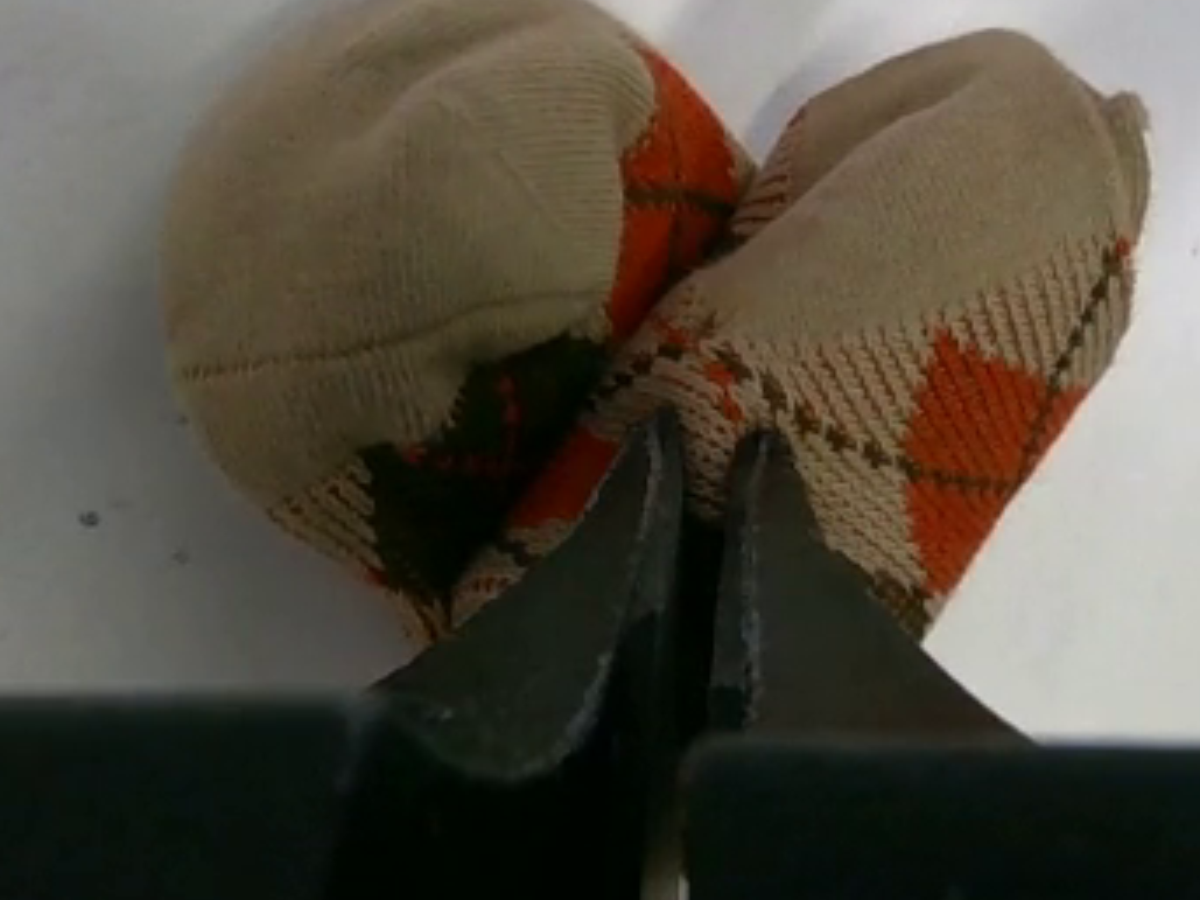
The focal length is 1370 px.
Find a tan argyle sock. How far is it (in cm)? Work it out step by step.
Pixel: (914, 306)
Endpoints: (682, 280), (1005, 502)
Size in the image = sqrt((1005 - 682)^2 + (502 - 280)^2) = 392 px
Actual size: about 4.4 cm
Depth = focal length * actual size / size in the image = 1370 * 4.4 / 392 = 15.4 cm
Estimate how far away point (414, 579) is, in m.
0.141
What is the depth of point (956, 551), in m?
0.156
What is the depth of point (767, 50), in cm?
19.6
